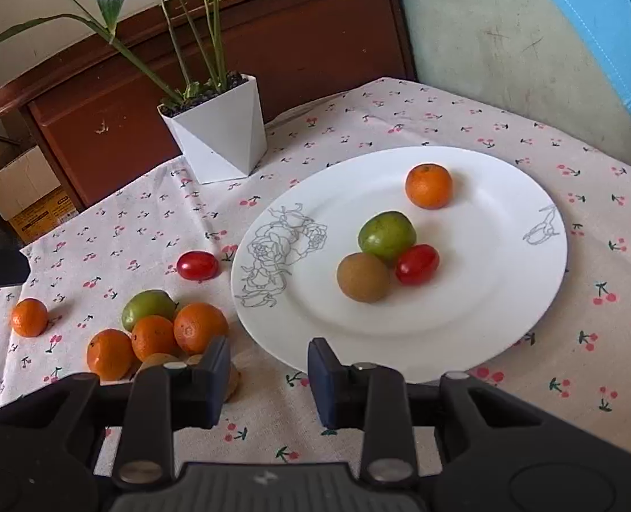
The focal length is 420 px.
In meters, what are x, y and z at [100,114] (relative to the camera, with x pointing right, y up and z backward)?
(-0.220, 0.148, -0.383)

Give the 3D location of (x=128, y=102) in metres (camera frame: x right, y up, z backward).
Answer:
(-0.191, 0.160, -0.391)

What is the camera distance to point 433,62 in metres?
0.480

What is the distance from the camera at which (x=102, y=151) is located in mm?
406

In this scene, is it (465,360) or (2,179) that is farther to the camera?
(2,179)

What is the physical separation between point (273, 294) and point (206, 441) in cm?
9.3

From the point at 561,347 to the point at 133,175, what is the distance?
43.2 centimetres

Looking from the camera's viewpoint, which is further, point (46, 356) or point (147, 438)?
point (46, 356)

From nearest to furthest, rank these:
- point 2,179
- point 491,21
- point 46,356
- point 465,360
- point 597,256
point 465,360 → point 597,256 → point 46,356 → point 491,21 → point 2,179

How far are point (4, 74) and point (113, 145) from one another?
48.5 centimetres

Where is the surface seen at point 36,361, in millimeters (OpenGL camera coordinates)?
(-203, -80, -258)

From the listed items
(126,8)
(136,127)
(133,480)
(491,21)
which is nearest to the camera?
(133,480)

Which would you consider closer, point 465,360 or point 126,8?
point 465,360

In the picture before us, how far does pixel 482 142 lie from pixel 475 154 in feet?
0.158

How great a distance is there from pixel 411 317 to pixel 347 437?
0.070 m

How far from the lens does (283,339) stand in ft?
0.700

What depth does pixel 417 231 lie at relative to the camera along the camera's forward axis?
0.859ft

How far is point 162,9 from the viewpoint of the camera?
0.339 metres

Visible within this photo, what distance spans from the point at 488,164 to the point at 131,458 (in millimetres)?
283

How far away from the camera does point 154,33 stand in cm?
35.1

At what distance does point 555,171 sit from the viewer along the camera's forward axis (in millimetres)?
271

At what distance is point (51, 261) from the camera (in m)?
0.365

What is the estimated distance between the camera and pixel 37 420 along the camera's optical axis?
66 mm
